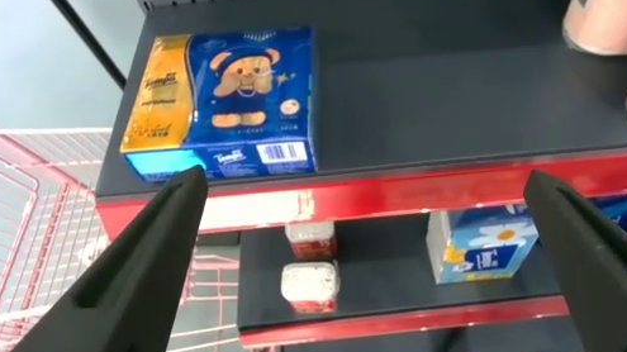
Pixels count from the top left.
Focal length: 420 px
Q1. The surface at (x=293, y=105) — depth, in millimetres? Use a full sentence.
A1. Along the camera's viewing axis, the surface at (x=293, y=105) is 351 millimetres out.

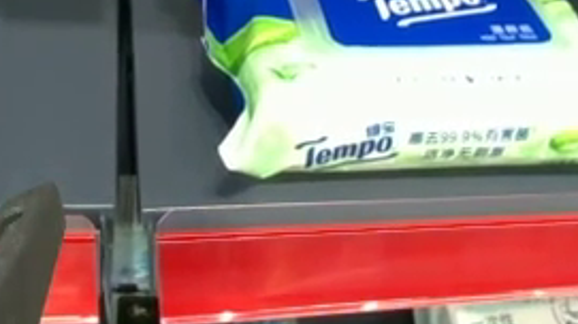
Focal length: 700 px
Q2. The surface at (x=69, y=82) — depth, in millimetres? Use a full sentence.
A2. Along the camera's viewing axis, the surface at (x=69, y=82) is 327 millimetres out.

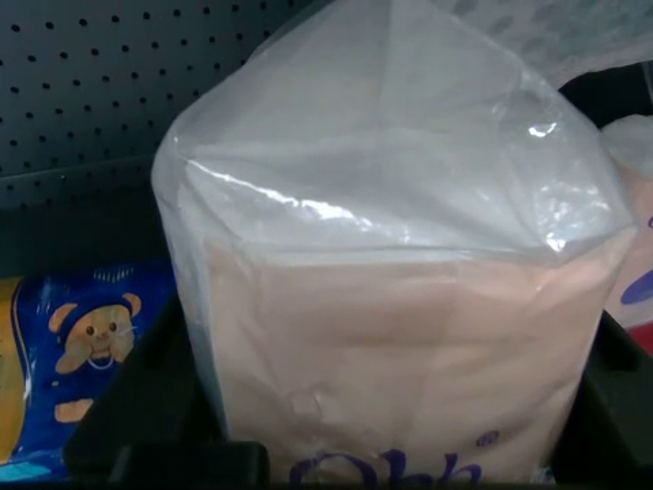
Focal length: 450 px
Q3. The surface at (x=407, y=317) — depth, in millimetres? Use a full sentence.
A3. Along the camera's viewing axis, the surface at (x=407, y=317) is 68 millimetres out.

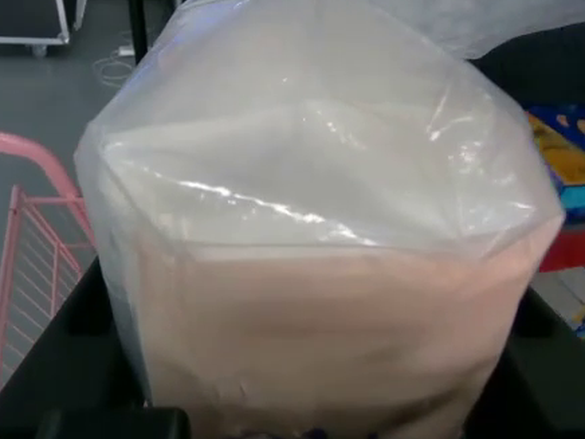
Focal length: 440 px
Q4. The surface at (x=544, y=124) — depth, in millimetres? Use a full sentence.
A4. Along the camera's viewing axis, the surface at (x=544, y=124) is 490 millimetres out.

